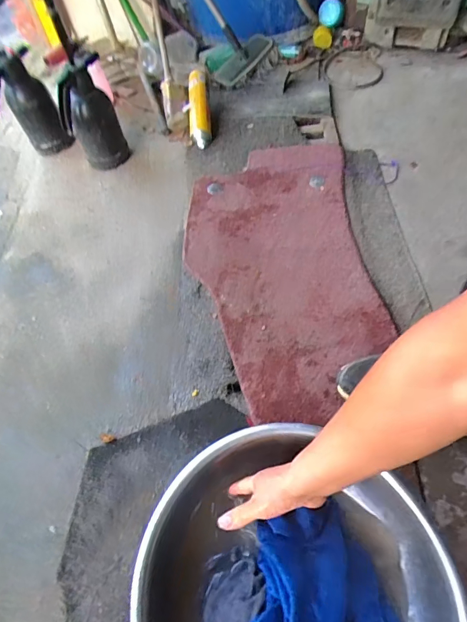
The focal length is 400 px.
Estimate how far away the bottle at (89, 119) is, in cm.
112.0
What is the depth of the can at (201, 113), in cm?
123.9
